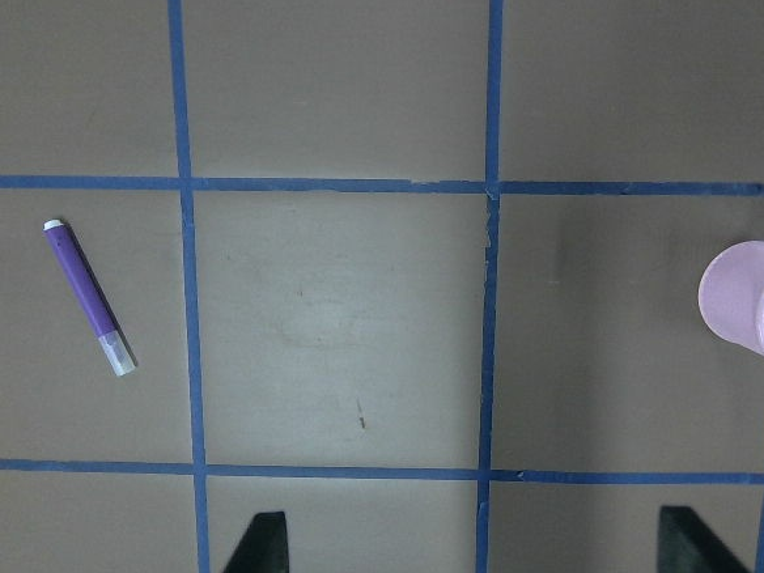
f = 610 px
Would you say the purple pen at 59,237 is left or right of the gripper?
left
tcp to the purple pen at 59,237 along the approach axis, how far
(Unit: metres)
0.322 m
